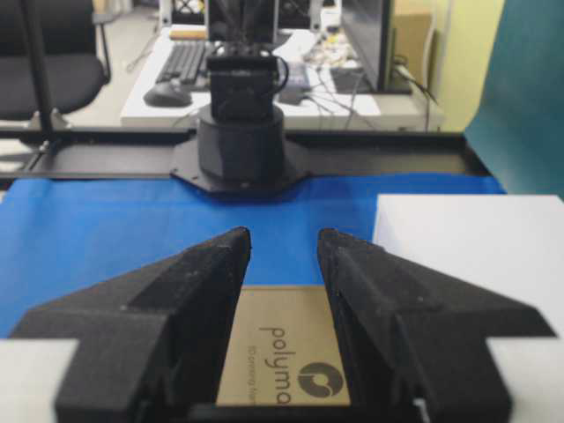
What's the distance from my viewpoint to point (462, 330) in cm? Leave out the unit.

8.1

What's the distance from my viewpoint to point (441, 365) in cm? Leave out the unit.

7.7

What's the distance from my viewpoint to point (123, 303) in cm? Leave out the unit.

9.1

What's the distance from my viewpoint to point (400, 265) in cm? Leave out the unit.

11.1

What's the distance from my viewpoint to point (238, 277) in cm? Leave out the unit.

14.8

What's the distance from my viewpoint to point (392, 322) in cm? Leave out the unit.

8.6

